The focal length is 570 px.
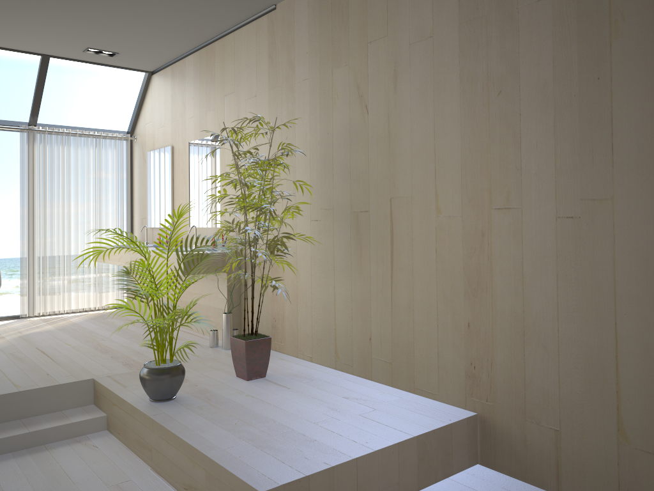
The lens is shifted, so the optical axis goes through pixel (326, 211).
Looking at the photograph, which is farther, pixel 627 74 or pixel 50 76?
pixel 50 76

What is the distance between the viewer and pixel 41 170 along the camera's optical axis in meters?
6.26

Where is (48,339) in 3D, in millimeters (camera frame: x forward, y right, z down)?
(5060, -2490, 1141)

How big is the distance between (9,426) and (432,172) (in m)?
2.91

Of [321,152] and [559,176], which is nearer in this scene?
[559,176]

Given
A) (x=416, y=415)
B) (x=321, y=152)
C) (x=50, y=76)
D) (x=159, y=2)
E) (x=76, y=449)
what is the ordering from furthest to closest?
(x=50, y=76) → (x=159, y=2) → (x=321, y=152) → (x=76, y=449) → (x=416, y=415)

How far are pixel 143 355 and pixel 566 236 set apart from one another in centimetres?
325

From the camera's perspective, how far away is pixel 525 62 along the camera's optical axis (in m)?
2.79

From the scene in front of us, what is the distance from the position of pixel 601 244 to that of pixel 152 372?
7.95 feet

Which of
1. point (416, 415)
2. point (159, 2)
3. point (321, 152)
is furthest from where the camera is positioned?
point (159, 2)

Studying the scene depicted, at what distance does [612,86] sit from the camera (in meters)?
2.46

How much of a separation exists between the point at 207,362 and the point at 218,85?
2.53 m

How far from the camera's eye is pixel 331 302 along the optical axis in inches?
156

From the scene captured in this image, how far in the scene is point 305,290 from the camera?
165 inches

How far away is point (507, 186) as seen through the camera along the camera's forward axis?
2.87 meters

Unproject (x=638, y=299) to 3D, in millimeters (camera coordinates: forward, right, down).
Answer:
(2374, 1310, 369)

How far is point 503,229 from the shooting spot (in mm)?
2882

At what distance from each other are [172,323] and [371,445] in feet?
4.58

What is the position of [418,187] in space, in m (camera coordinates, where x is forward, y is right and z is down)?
(3.33, 0.54, -0.14)

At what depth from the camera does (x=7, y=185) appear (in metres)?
15.0

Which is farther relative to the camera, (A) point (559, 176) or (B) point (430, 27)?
(B) point (430, 27)

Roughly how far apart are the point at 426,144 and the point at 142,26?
3035 millimetres

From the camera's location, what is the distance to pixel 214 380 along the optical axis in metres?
3.67
